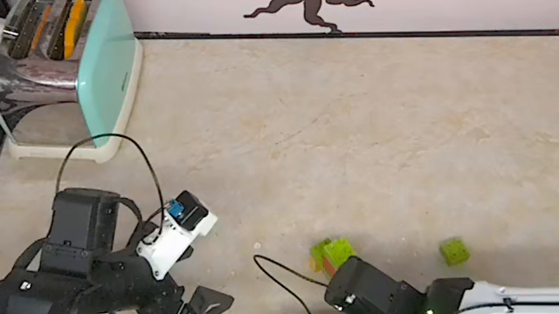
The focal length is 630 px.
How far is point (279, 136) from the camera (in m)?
1.09
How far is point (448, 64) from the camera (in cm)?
119.5
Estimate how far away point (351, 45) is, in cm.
122.5
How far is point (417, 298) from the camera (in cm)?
68.3
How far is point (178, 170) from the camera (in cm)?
105.0
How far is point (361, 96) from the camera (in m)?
1.15
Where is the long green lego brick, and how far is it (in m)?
(330, 255), 0.820 m
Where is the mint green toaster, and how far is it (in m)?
(65, 66), 0.951 m
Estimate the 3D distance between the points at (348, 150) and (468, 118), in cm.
22.5
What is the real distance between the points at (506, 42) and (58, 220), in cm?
91.8
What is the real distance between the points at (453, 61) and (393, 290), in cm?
62.9
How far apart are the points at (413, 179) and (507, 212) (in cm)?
15.4
